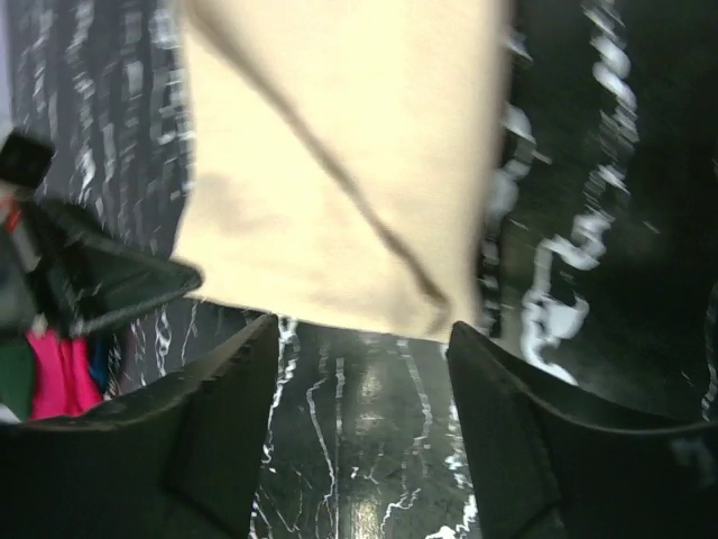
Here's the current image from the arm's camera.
Do you think the spot at 164,238 or the spot at 444,468 is closer to the camera? Reply in plain English.
Answer:
The spot at 164,238 and the spot at 444,468 differ in depth, and the closer of them is the spot at 444,468.
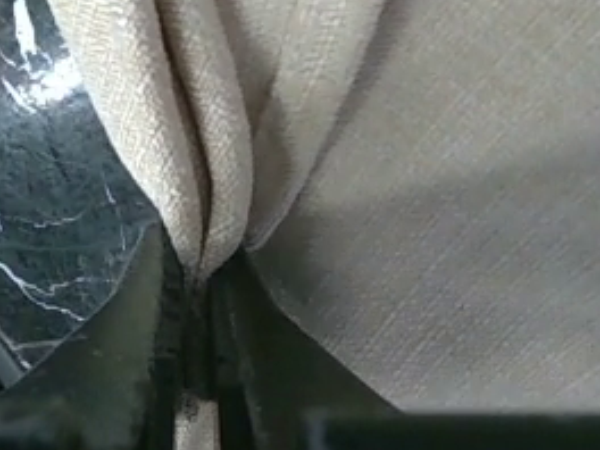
Do you think the spot at 253,278 or the spot at 255,417 is closer to the camera? Reply in plain English.
Answer:
The spot at 253,278 and the spot at 255,417 differ in depth, and the closer of them is the spot at 255,417.
